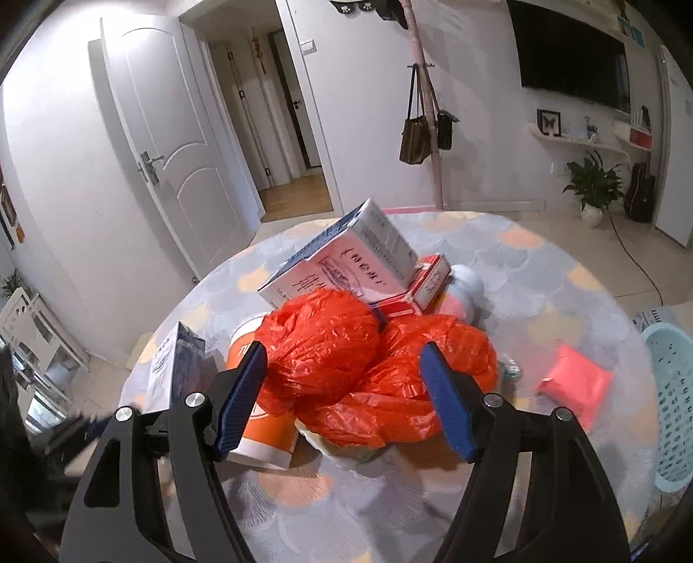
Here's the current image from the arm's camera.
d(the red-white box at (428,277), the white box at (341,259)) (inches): 2.3
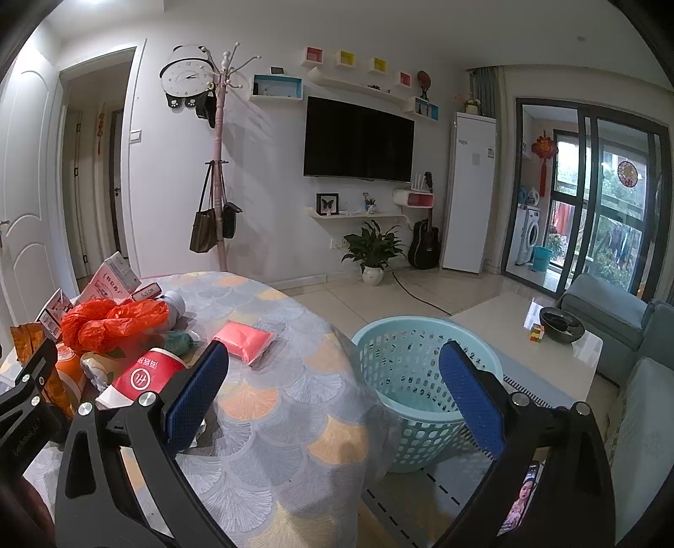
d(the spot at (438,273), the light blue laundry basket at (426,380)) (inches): 87.9
